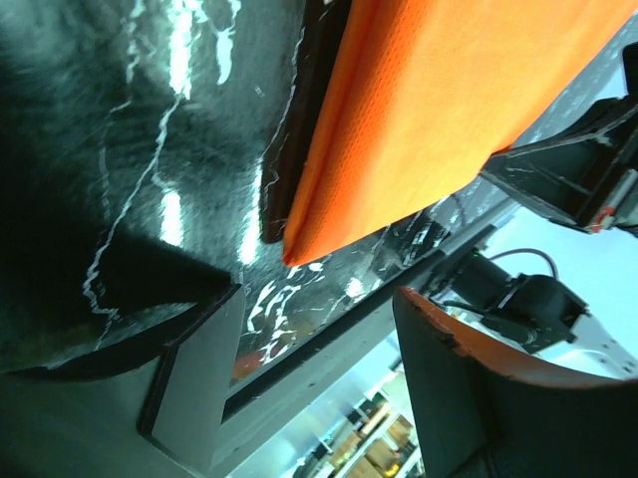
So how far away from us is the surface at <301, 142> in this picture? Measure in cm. Roughly 12.3 centimetres from the viewpoint.
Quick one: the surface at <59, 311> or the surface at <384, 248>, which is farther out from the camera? The surface at <384, 248> is deeper.
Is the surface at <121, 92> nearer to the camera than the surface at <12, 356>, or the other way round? Pretty sure it's the surface at <121, 92>.
